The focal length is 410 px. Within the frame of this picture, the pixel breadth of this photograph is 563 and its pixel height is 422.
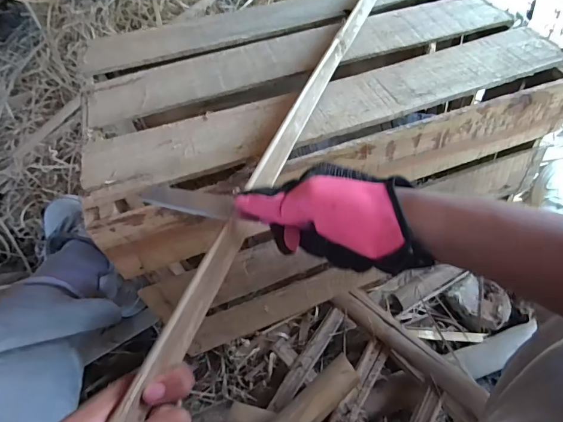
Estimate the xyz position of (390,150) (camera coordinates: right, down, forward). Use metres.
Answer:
(0.127, -0.070, 0.452)

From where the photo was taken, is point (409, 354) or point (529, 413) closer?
point (529, 413)

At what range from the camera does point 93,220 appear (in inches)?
16.23

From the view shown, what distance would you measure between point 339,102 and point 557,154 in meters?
0.64

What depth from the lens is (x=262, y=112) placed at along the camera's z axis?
0.47 meters

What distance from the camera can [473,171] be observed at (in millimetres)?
541

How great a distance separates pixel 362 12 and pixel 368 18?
0.059 feet

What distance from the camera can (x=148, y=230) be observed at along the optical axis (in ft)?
1.39

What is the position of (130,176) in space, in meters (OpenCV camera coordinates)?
(-0.147, -0.035, 0.433)

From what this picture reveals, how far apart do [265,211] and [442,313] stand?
537mm

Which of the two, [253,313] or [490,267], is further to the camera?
[253,313]

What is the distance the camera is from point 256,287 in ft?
1.92

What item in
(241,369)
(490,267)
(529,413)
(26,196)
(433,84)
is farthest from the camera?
(26,196)

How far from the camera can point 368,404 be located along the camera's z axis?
24.06 inches

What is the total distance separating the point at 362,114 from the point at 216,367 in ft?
1.62

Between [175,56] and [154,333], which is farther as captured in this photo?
[154,333]

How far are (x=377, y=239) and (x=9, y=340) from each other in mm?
396

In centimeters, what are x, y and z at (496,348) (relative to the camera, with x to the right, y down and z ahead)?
(35.6, 22.7, 63.9)

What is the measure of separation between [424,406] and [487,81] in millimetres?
460

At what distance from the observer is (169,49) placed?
57.8 centimetres

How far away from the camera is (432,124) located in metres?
0.44

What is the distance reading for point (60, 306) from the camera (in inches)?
21.59

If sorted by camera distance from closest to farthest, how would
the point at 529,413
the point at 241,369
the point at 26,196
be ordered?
the point at 529,413 < the point at 241,369 < the point at 26,196
